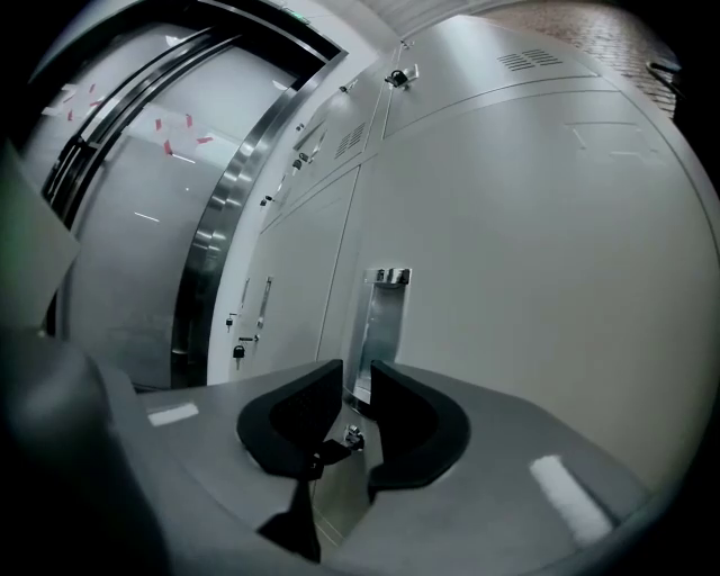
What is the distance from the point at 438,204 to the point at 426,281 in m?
0.056

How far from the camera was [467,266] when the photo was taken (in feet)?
0.277

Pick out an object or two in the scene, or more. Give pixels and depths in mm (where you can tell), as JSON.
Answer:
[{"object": "small lock", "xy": [353, 439], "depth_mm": 107}, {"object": "handle plate", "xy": [381, 320], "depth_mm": 116}, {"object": "steel-framed glass door", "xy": [214, 224]}]

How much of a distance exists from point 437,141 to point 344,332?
7.36 inches

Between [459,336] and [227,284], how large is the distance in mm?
694

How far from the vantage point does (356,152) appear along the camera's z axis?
0.216 m

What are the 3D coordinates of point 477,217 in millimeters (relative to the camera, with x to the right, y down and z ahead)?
(68, -38, 85)

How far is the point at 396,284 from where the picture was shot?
0.114 metres

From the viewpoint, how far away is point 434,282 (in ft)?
0.314

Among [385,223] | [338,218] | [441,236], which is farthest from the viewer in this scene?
[338,218]

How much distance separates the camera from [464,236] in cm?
8.9

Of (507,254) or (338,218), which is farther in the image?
(338,218)

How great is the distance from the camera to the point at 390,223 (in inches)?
5.18

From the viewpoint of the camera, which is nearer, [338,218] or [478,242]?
[478,242]

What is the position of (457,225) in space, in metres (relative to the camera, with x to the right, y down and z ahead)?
(0.059, -0.035, 0.093)

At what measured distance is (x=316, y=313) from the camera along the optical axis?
0.576 ft

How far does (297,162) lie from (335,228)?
31.6 cm

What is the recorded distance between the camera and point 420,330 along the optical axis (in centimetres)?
9.5
